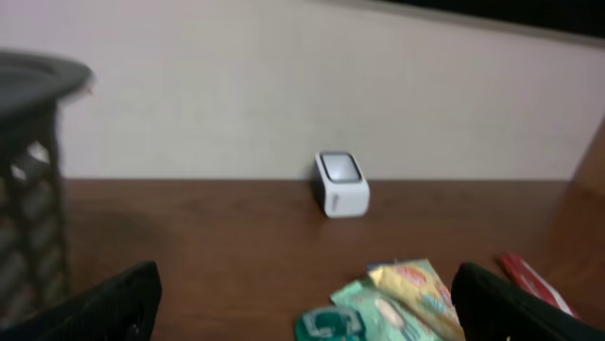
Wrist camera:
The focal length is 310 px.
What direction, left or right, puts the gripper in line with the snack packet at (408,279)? right
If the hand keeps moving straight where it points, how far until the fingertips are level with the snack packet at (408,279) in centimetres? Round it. 19
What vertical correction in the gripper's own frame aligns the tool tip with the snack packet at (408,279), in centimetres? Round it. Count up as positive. -20
